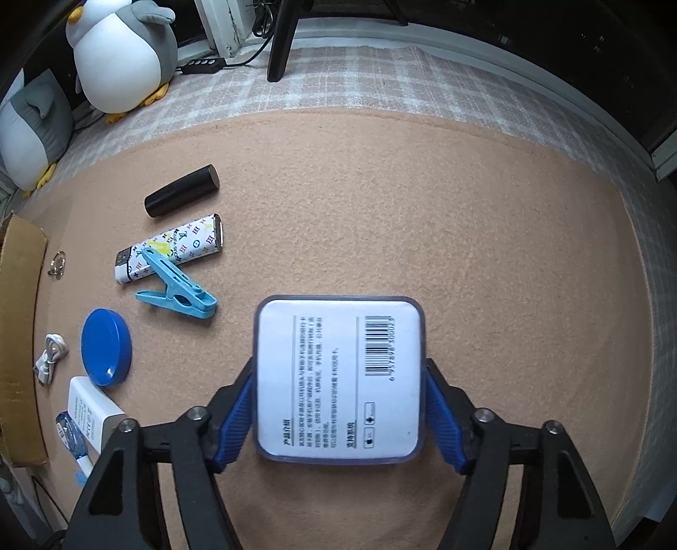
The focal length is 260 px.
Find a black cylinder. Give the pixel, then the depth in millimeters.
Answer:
(182, 191), 131 millimeters

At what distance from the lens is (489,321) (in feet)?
0.413

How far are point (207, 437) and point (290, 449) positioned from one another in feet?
0.119

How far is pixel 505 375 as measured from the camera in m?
0.119

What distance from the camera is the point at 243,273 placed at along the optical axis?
132 mm

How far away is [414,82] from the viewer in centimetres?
17.5

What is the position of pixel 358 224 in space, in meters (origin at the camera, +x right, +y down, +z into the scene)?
(0.010, -0.037, 0.137)

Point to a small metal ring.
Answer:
(57,262)

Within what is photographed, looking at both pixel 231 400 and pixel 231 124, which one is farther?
pixel 231 124

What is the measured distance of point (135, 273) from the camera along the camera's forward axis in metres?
0.123

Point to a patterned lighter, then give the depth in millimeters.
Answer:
(169, 250), 124 millimeters

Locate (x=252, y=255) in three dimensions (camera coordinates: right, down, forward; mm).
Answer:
(-47, -20, 134)

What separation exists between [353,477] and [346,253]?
117 mm

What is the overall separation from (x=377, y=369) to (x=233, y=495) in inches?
4.41

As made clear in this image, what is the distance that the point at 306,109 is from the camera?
6.32 inches

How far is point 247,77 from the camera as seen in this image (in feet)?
0.585

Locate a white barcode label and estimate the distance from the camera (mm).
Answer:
[338,380], 96 mm

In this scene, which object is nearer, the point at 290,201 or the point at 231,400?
the point at 231,400

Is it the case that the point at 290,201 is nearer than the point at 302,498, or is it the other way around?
the point at 302,498

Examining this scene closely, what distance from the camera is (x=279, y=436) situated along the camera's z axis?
0.300 ft

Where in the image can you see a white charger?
[91, 413]

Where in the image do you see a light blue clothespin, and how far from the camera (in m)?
[175,291], 0.114 m

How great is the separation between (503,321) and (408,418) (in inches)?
3.16
